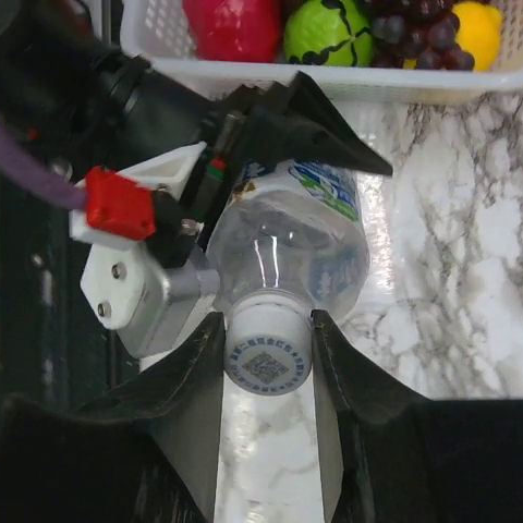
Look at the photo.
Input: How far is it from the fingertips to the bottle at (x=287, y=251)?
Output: 27 mm.
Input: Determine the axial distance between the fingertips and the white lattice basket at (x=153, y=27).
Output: 338 mm.
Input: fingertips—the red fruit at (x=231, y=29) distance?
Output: 312 mm.
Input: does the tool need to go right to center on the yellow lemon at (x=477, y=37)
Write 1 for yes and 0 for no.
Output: 1
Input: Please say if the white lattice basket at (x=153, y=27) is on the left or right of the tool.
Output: Left.
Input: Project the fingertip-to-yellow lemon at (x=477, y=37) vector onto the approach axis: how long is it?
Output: 279 mm.
